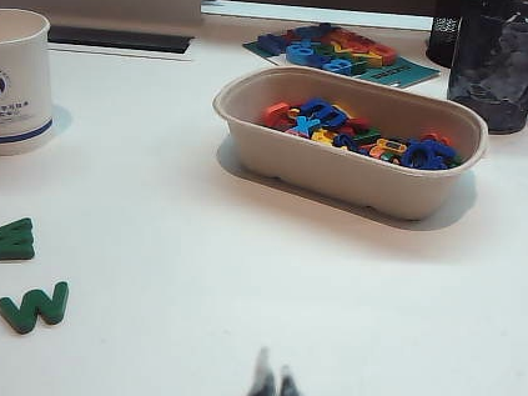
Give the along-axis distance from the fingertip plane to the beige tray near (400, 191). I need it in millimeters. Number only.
228

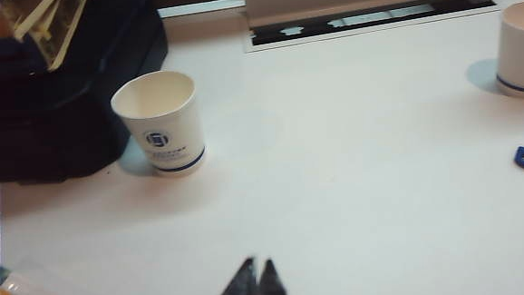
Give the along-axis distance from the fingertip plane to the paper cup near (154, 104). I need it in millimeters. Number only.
287

